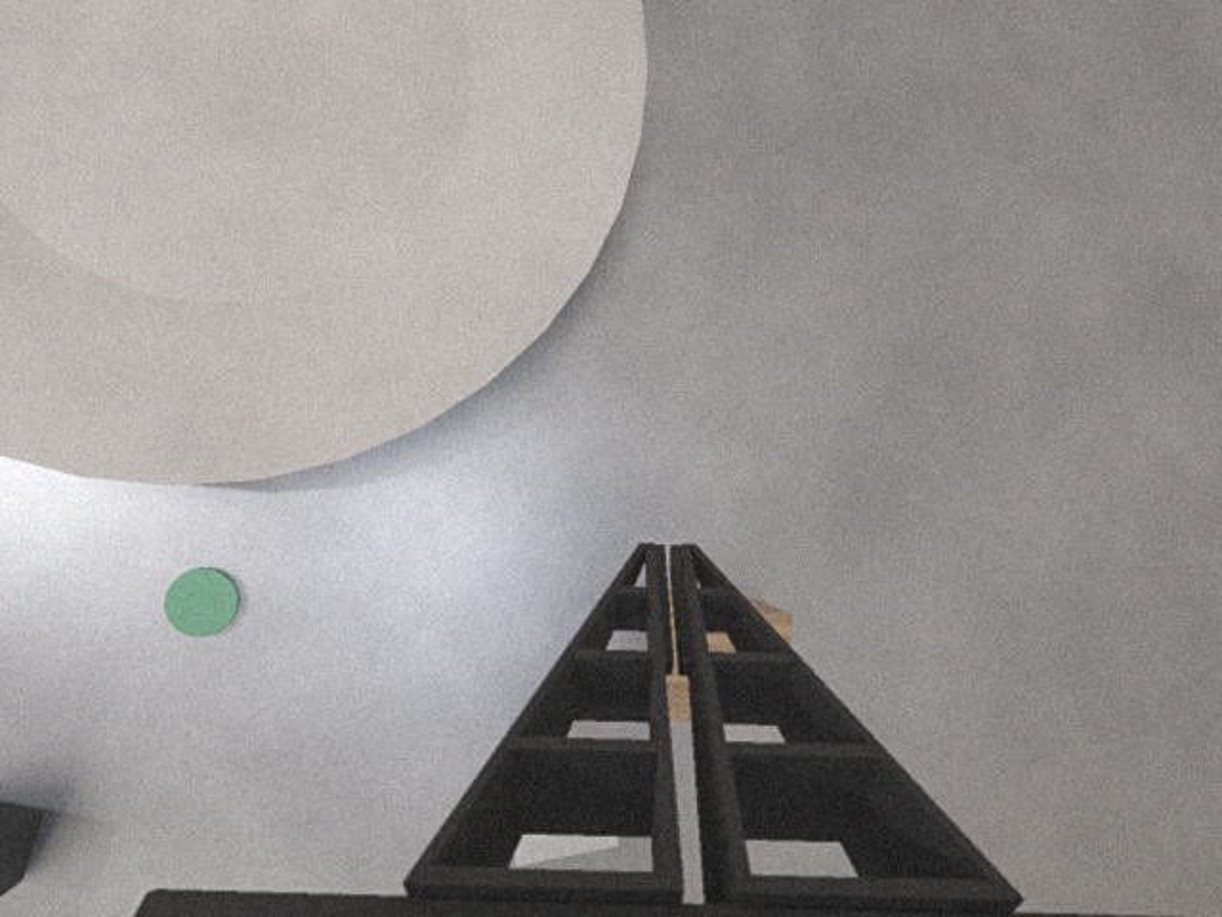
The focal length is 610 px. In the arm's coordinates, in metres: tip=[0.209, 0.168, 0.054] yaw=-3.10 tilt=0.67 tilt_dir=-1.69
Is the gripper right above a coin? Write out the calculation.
Coin: at (201, 602)
Spot straight below the gripper: (617, 530)
Offset right in the image ≈ -0.128 m
Offset up in the image ≈ -0.023 m
Image right, in the arm's axes = (cos(yaw), sin(yaw)) = (cos(-3.10), sin(-3.10)) = (-0.999, -0.042)
Image up, in the arm's axes = (-sin(yaw), cos(yaw)) = (0.042, -0.999)
Move = offset right × image right + offset up × image up = -0.128 × (-0.999, -0.042) + (-0.023) × (0.042, -0.999) = (0.127, 0.028) m
Target = tip + move = (0.209, 0.168) + (0.127, 0.028) = (0.336, 0.196) m
Distance to move = √(0.127² + 0.028²) = 0.130 m
Lined up (within 0.02 m)? 0.130 ≥ 0.02, so no
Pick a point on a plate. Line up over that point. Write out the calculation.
Plate: at (291, 218)
Spot straight below the gripper: (617, 530)
Offset right in the image ≈ -0.107 m
Offset up in the image ≈ 0.098 m
Image right, in the arm's axes = (cos(yaw), sin(yaw)) = (cos(-3.10), sin(-3.10)) = (-0.999, -0.042)
Image up, in the arm's axes = (-sin(yaw), cos(yaw)) = (0.042, -0.999)
Move = offset right × image right + offset up × image up = -0.107 × (-0.999, -0.042) + 0.098 × (0.042, -0.999) = (0.111, -0.093) m
Target = tip + move = (0.209, 0.168) + (0.111, -0.093) = (0.320, 0.075) m
Distance to move = √(0.111² + (-0.093)²) = 0.145 m
Lined up already (within 0.02 m)? 0.145 ≥ 0.02, so no
